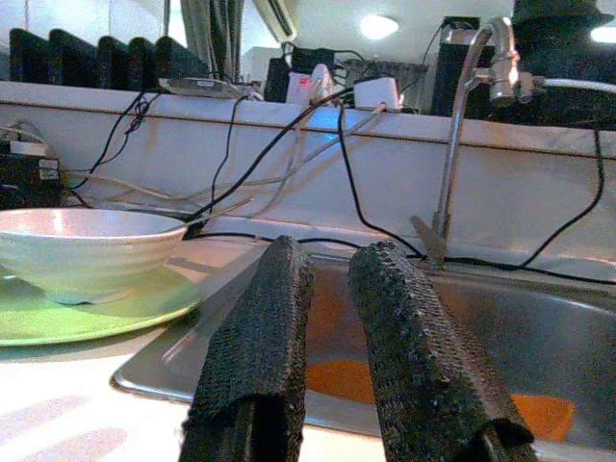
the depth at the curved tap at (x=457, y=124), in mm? 568
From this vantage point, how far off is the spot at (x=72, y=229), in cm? 38.1
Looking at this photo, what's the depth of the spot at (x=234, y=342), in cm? 6.7
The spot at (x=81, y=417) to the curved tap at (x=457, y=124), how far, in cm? 55.7
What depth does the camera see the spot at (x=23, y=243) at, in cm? 27.0
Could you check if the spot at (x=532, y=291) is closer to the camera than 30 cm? No.
